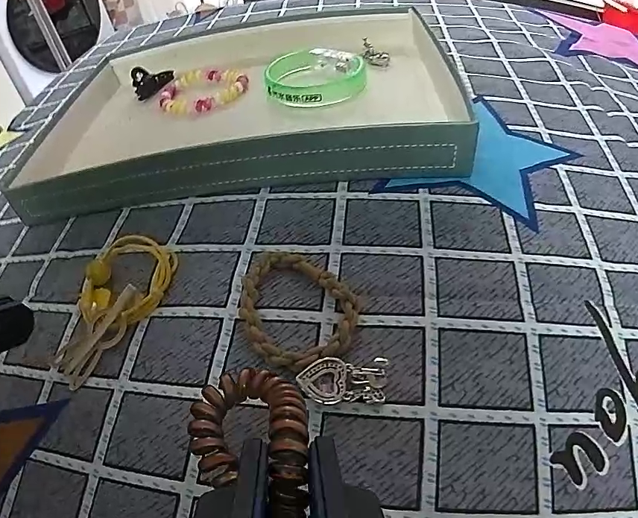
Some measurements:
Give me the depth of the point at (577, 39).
roughly 387 millimeters
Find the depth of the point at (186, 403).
roughly 170 millimeters
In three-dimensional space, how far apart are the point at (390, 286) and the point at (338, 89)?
roughly 165 millimeters
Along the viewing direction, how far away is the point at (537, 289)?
roughly 188 millimeters
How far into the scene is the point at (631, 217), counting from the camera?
roughly 213 millimeters
